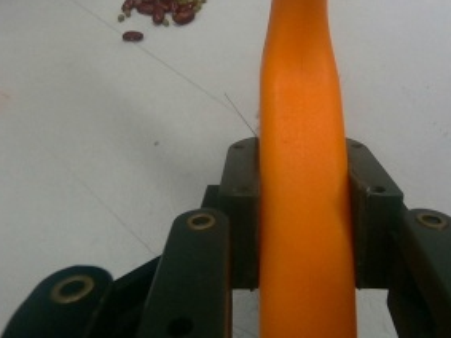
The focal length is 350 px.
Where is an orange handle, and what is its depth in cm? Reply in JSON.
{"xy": [308, 297], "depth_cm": 7.6}
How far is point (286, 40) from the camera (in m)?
0.110
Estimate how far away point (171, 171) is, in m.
0.200
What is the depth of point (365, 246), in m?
0.078
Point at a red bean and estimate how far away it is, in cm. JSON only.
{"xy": [131, 35], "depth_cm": 25.1}
